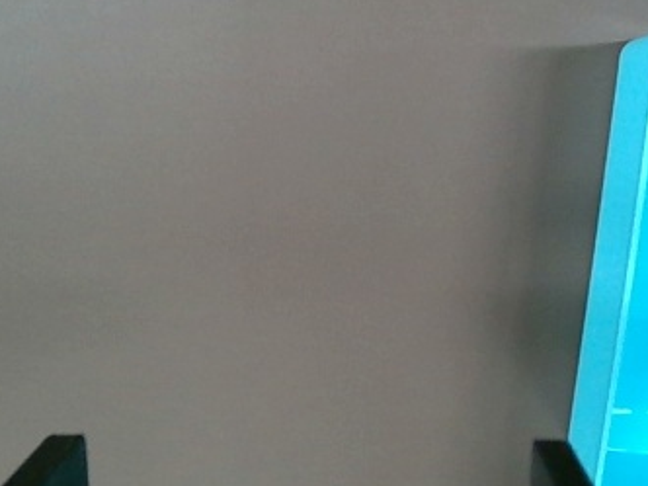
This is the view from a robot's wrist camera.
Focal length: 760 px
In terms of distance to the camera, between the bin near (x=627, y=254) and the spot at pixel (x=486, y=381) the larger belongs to the spot at pixel (x=486, y=381).
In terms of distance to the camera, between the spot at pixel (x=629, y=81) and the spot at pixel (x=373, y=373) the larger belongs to the spot at pixel (x=373, y=373).
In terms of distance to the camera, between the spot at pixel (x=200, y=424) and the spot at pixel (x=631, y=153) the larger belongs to the spot at pixel (x=200, y=424).
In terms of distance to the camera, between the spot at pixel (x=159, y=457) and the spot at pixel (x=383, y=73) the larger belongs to the spot at pixel (x=159, y=457).
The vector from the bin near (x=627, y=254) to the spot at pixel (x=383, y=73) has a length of 20 centimeters.
